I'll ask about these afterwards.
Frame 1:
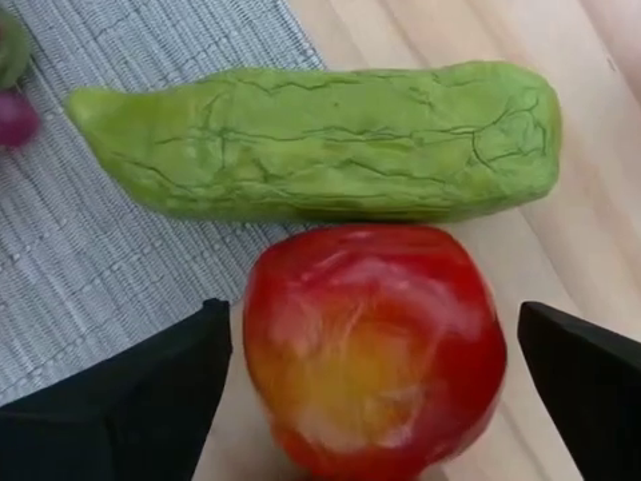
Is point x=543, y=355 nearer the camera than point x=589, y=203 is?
yes
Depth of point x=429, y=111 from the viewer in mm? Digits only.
101
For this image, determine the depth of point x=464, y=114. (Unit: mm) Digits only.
101
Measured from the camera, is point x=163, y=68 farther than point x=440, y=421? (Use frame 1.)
yes
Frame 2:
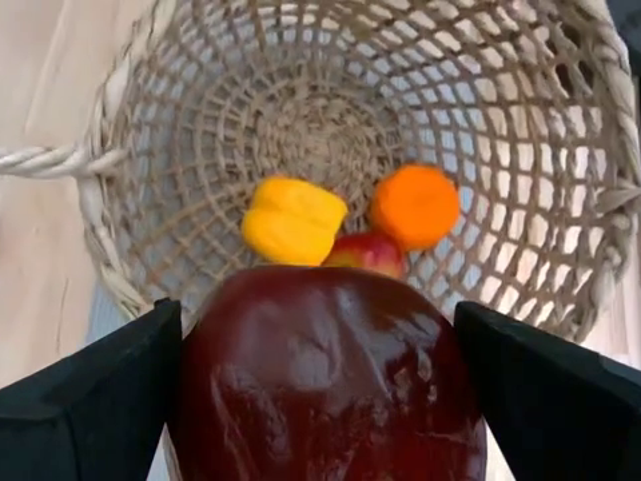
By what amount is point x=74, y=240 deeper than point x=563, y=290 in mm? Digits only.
65
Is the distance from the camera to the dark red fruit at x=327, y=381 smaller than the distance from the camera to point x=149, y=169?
yes
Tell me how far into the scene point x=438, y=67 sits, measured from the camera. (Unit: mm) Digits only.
388
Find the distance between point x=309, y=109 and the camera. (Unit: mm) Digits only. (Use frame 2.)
416
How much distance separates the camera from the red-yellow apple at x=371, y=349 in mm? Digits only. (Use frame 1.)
86
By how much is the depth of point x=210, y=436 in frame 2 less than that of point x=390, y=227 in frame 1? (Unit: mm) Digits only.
21
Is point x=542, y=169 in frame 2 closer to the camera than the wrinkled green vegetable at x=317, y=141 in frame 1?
no
